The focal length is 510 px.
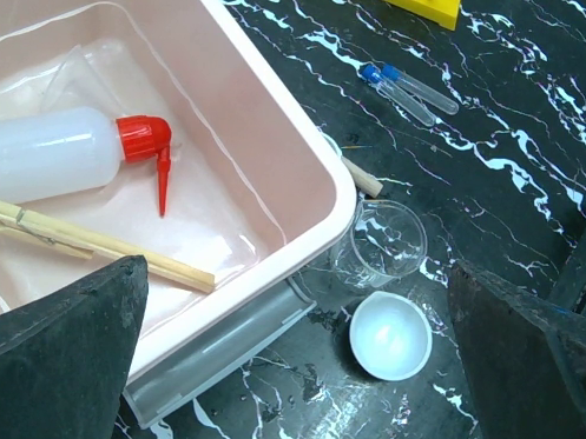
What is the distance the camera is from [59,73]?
41.8cm

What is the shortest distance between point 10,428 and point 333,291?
339 millimetres

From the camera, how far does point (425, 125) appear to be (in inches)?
19.09

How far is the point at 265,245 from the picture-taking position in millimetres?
401

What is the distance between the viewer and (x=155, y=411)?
23.9cm

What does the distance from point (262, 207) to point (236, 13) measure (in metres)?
0.215

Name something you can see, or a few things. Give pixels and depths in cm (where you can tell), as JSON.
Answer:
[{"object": "white dish", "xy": [390, 333], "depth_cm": 39.3}, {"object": "wooden stick", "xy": [65, 235], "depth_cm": 34.3}, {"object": "tiny beaker", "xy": [382, 246]}, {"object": "pink tub", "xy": [284, 145], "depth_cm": 30.6}]

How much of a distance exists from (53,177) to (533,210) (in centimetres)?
41.4

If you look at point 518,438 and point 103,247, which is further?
point 103,247

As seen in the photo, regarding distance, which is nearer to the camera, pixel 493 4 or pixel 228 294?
pixel 228 294

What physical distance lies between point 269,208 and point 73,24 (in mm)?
219

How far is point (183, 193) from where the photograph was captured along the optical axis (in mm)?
408

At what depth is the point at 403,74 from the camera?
0.497 m

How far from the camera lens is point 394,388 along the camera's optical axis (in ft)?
1.297

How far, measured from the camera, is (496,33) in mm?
547

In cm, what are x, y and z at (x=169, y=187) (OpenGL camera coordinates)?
(-9.8, 2.5, -40.7)

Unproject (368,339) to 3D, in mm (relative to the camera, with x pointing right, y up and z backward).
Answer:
(58, -91, -389)

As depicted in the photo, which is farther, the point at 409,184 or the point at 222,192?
the point at 409,184
